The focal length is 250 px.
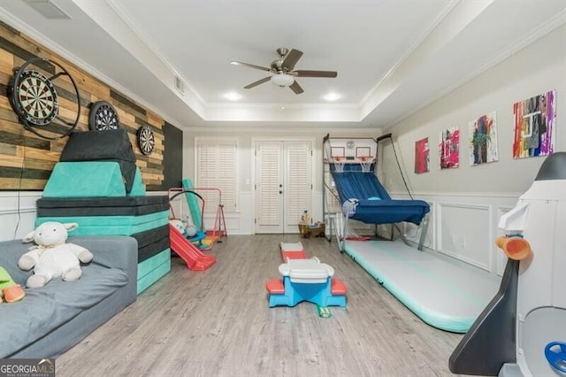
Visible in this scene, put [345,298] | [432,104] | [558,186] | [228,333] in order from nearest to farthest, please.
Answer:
[558,186], [228,333], [345,298], [432,104]

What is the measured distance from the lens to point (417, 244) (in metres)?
4.20

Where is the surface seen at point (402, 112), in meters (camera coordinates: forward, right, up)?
(4.65, 2.20, 1.39)

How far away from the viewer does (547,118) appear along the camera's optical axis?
2.14 m

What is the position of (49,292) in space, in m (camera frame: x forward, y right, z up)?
(1.63, -1.50, -0.67)

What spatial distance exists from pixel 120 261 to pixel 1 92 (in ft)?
5.40

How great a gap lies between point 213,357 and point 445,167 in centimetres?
361

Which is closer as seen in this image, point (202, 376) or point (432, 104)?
point (202, 376)

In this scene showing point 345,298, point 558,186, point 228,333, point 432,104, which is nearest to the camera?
point 558,186

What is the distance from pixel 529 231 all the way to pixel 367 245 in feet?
9.66

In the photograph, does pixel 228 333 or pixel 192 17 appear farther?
pixel 192 17

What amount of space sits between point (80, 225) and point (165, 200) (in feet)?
2.86

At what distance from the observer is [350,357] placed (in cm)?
153

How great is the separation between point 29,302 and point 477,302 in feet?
10.3

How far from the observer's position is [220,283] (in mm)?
2771

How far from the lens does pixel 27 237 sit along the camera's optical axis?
203cm

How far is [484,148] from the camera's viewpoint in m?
2.83

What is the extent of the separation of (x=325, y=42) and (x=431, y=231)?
121 inches

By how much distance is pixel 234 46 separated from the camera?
308cm

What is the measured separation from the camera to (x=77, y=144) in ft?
8.45

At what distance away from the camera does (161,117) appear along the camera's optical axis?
15.5 ft

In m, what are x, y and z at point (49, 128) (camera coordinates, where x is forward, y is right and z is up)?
(2.45, -2.25, 0.58)
